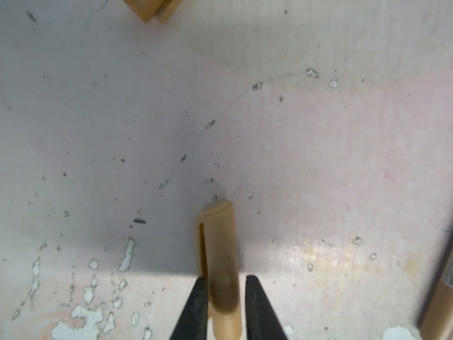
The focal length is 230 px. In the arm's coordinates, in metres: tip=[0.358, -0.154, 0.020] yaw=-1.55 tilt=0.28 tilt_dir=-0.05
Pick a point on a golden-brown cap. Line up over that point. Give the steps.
Golden-brown cap: at (218, 238)
Where the gripper would land: (226, 279)
Error right in the picture: about -0.004 m
Error up in the picture: about 0.018 m
Picture right, in the arm's axes = (cos(yaw), sin(yaw)) = (cos(-1.55), sin(-1.55)) = (0.021, -1.000)
Picture up, in the arm's axes = (-sin(yaw), cos(yaw)) = (1.000, 0.021)
Move = error right * picture right + error up * picture up = -0.004 * (0.021, -1.000) + 0.018 * (1.000, 0.021) = (0.018, 0.004) m
New position = tip + move = (0.358, -0.154) + (0.018, 0.004) = (0.376, -0.150) m
Distance to move = sqrt(0.018^2 + 0.004^2) = 0.018 m
Already lined up (within 0.02 m)? 0.018 < 0.02, so yes
